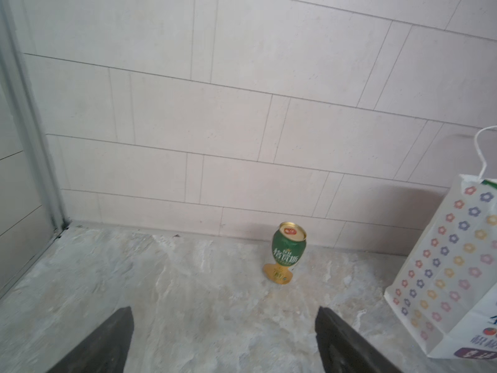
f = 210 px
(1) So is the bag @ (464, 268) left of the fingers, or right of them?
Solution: Pretty sure it's right.
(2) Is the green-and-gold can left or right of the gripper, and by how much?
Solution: Close to 12.7 centimetres right.
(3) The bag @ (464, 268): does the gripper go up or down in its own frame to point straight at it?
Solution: Shift down.
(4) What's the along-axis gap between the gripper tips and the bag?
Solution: Approx. 17.5 centimetres.
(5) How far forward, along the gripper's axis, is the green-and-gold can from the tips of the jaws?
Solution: Roughly 25.1 centimetres.
